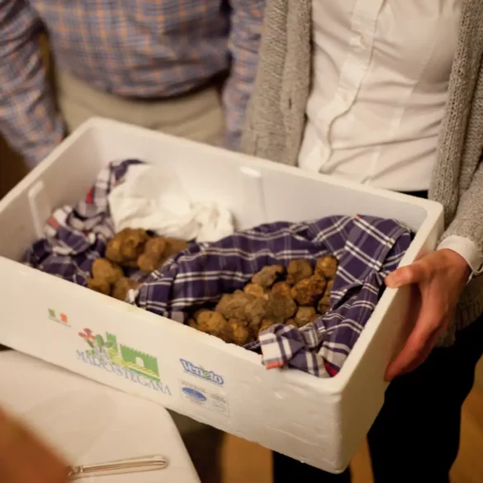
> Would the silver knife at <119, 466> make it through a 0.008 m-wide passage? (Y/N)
N.
